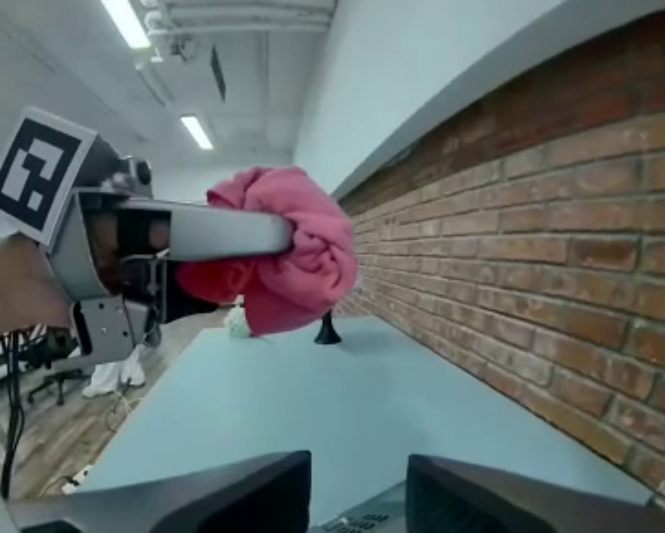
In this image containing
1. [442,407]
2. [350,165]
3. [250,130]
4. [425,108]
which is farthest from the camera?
[250,130]

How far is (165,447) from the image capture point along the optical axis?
0.39m

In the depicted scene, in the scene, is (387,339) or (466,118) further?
(387,339)

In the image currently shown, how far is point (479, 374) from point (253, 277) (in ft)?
2.06

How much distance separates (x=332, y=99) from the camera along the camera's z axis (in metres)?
1.57

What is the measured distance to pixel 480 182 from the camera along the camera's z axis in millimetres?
606

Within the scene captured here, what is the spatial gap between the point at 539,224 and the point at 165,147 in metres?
5.78

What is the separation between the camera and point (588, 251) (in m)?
0.34

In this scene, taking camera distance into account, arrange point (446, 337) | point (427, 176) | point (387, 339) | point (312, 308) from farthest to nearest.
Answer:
point (387, 339) → point (427, 176) → point (446, 337) → point (312, 308)

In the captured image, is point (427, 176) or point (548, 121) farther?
point (427, 176)

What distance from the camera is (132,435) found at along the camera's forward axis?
41.3 cm

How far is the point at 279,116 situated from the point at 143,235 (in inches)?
165.63

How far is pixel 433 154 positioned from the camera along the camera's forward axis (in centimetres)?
80.8

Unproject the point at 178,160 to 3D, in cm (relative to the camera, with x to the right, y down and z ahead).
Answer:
(-277.2, -196.5, 468.3)

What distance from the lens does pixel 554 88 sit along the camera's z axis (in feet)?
1.25

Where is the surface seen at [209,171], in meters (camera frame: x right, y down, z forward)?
(-2.206, -1.744, 4.812)

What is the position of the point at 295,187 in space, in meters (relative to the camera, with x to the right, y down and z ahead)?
(-0.025, -0.054, 0.187)

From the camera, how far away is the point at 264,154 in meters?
4.97

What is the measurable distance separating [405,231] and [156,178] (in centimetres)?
523.3

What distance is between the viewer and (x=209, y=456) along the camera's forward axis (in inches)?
14.67

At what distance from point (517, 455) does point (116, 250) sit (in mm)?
548

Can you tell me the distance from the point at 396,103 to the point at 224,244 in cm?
77.3
